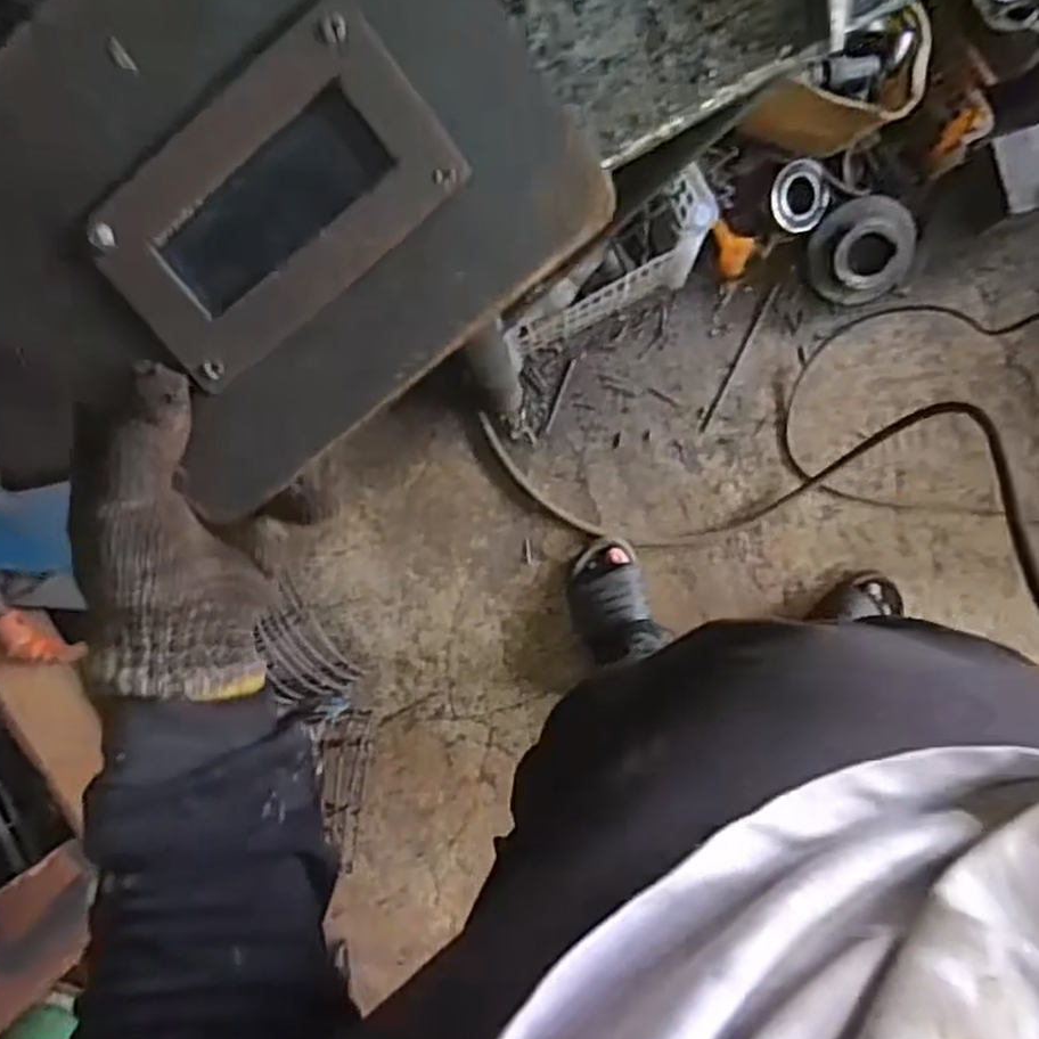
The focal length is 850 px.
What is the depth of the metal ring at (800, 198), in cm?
112.9
